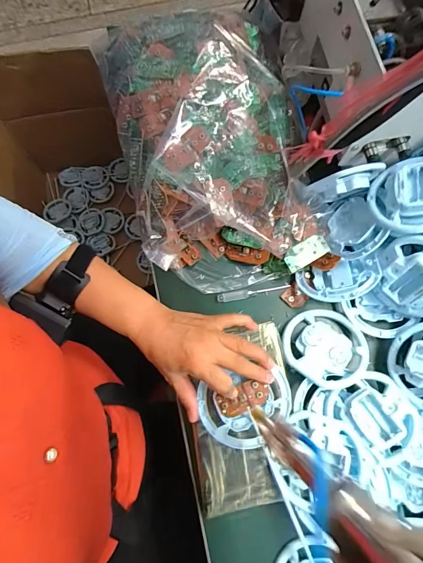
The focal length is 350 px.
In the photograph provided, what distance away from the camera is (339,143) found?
0.283 m

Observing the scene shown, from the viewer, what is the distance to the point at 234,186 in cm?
44.5

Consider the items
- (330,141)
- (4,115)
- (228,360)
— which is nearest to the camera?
(330,141)

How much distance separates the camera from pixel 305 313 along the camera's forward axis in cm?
46.6

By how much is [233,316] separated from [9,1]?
74.24 inches

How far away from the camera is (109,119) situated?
115.1 cm

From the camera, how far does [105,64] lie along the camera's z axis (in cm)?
49.6

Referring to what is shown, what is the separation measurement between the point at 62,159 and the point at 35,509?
127.5cm

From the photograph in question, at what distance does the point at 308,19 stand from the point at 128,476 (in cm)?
67.8

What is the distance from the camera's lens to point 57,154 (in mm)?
1238

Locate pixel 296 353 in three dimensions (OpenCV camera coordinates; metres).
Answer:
(0.108, 0.092, 0.443)

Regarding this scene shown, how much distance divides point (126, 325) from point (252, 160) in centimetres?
25.8

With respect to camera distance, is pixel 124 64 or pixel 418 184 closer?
pixel 418 184

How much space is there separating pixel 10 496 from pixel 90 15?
73.49 inches

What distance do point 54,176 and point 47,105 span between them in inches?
12.22

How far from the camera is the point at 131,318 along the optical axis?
38.3 cm

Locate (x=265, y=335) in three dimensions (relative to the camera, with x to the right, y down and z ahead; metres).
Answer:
(0.069, 0.069, 0.438)

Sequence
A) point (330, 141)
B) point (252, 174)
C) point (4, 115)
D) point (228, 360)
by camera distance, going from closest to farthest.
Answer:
point (330, 141), point (228, 360), point (252, 174), point (4, 115)

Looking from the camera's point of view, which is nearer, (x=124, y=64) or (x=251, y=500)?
(x=251, y=500)

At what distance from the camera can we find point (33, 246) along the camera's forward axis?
0.358m

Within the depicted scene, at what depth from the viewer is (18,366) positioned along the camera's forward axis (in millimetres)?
239

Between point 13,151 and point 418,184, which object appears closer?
point 418,184

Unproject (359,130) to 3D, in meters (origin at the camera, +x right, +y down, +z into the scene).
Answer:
(0.111, -0.114, 0.260)
